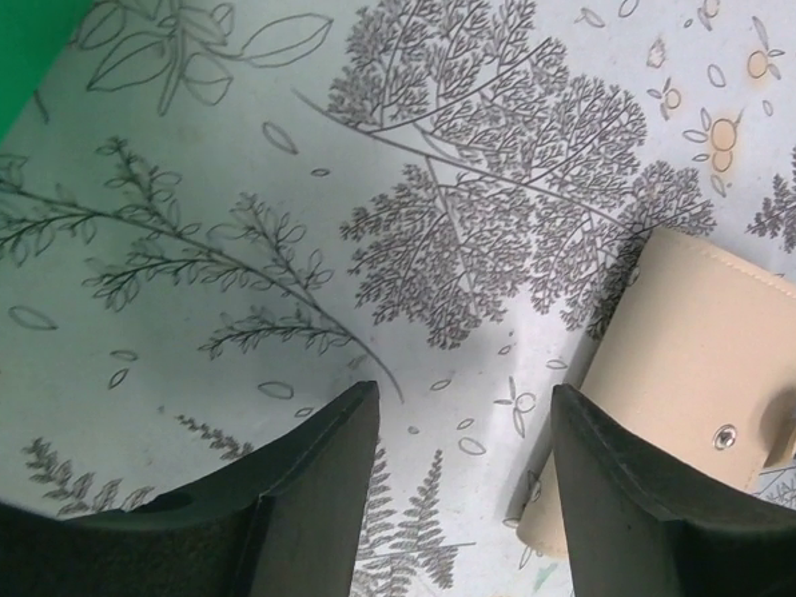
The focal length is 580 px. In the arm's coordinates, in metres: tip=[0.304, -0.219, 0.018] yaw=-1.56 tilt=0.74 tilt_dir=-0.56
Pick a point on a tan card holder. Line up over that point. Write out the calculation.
Tan card holder: pixel (717, 338)
Going straight down, the gripper lands at: (446, 378)
Error right in the image ≈ 0.075 m
Error up in the image ≈ 0.008 m
Image right, in the arm's axes = (cos(yaw), sin(yaw)) = (cos(-1.56), sin(-1.56)) = (0.011, -1.000)
Image up, in the arm's axes = (-sin(yaw), cos(yaw)) = (1.000, 0.011)
Move = error right · image right + error up · image up = 0.075 · (0.011, -1.000) + 0.008 · (1.000, 0.011) = (0.009, -0.075) m
Goal = tip + move = (0.304, -0.219) + (0.009, -0.075) = (0.313, -0.294) m
Distance to move = √(0.009² + (-0.075)²) = 0.076 m
Lined up before moving (within 0.02 m)? 0.076 ≥ 0.02, so no
